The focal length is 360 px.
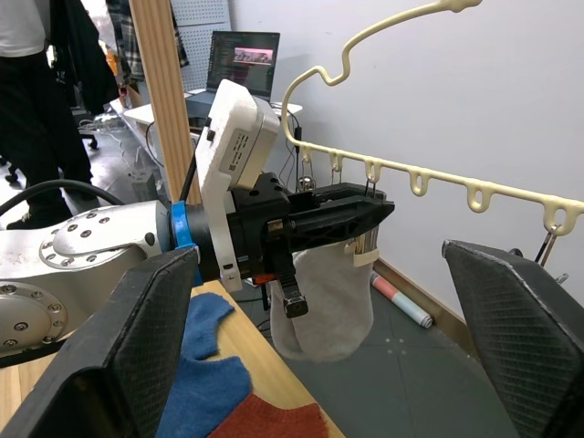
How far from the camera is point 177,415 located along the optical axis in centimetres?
34.7

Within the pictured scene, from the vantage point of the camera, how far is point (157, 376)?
73 mm

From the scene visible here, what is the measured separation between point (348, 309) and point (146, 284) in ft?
0.808

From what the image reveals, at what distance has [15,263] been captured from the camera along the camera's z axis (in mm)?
180

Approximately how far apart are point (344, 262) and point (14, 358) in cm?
20.8

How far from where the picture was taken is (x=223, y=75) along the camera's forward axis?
4.464 ft

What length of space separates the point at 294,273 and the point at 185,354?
257 mm

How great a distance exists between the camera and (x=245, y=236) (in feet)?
0.649

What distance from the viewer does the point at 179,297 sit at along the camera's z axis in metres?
0.087

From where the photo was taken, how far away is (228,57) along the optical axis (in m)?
1.330

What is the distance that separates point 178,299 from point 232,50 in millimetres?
1399

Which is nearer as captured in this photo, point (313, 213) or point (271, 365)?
point (313, 213)

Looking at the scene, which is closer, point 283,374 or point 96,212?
point 96,212

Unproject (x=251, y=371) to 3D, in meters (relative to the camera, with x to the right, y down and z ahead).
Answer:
(-0.044, 0.167, 0.384)

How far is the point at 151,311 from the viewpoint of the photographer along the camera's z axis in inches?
2.80

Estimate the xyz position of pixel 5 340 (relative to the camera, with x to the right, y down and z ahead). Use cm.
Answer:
(-14.9, 6.4, 18.3)

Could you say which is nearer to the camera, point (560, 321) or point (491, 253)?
point (560, 321)
